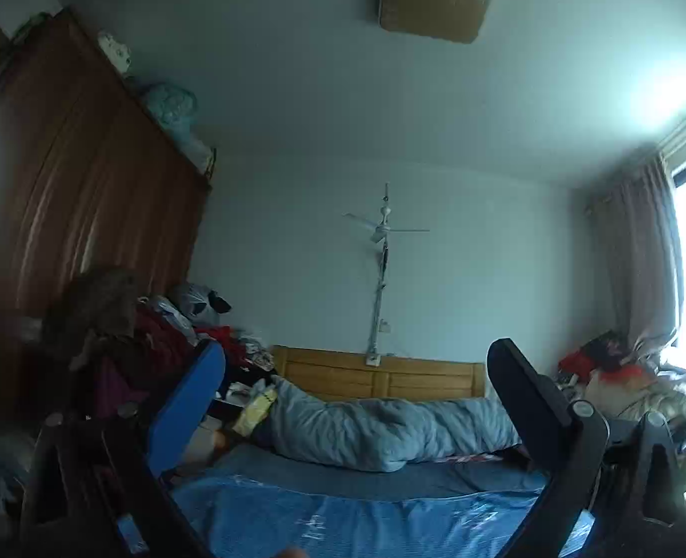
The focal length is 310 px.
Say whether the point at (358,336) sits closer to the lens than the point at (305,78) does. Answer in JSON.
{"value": false}
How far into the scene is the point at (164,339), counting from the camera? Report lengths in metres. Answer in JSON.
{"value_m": 1.20}
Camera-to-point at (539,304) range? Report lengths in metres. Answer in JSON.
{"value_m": 1.90}
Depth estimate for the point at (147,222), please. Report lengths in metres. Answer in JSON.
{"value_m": 1.58}
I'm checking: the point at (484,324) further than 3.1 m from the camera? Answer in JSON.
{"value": false}
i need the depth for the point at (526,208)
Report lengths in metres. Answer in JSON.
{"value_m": 2.04}
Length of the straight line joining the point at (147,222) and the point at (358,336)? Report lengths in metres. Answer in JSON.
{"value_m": 1.49}
